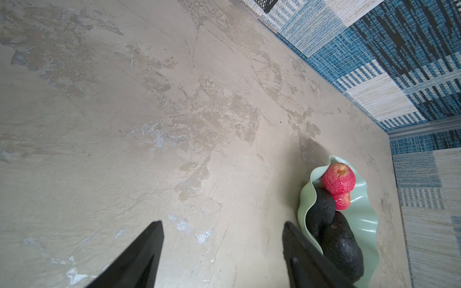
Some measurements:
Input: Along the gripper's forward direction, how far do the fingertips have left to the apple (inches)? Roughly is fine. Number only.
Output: 7
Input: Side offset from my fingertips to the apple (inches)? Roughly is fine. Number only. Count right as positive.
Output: +9
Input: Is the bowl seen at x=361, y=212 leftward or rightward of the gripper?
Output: right
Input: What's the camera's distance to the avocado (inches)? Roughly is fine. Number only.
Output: 12
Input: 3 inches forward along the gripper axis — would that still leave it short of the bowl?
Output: yes
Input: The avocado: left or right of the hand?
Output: right
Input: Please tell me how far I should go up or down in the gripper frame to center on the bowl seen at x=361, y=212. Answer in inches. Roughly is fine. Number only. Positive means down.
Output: +9
